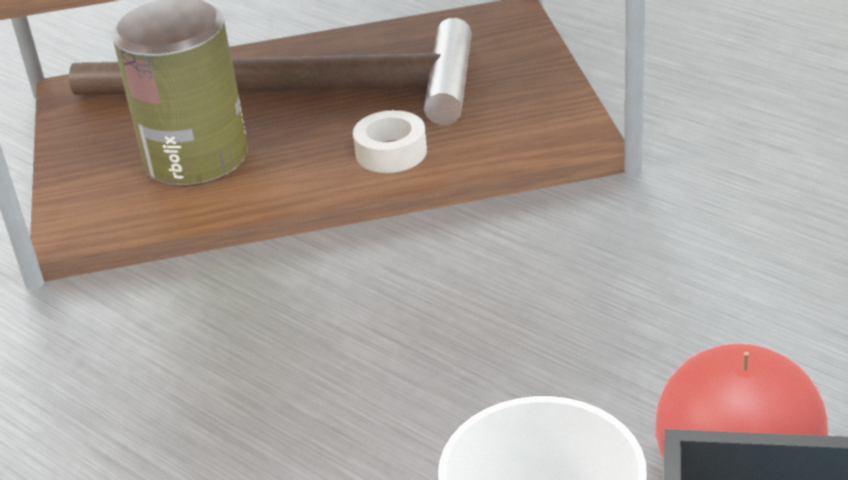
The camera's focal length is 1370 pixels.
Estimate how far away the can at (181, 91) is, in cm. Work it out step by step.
True size ≈ 7.1 cm
Opposite edges: (129, 104), (234, 79)
Apparent size = sqrt((234 - 129)^2 + (104 - 79)^2) = 108 px
Distance from the camera = focal length * true size / apparent size = 1370 * 7.1 / 108 = 90.1 cm
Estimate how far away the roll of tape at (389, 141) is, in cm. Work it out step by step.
True size ≈ 4.8 cm
Opposite edges: (355, 145), (425, 138)
Apparent size = sqrt((425 - 355)^2 + (145 - 138)^2) = 70 px
Distance from the camera = focal length * true size / apparent size = 1370 * 4.8 / 70 = 93.9 cm
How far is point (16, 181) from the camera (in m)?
0.991
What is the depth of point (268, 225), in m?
0.903
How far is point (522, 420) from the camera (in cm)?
63.5
